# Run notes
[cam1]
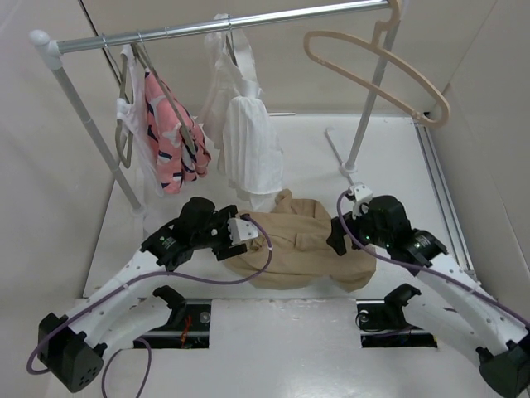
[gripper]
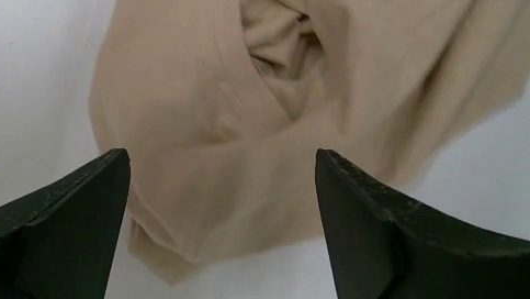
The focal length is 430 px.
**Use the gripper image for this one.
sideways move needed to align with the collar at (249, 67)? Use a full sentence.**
For the fingers to line up with the collar at (249, 67), the hand should shift 14 millimeters to the right.

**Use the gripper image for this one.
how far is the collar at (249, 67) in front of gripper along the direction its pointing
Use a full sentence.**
The forward distance from the fingertips along the gripper's pointing direction to the collar at (249, 67) is 86 millimeters.

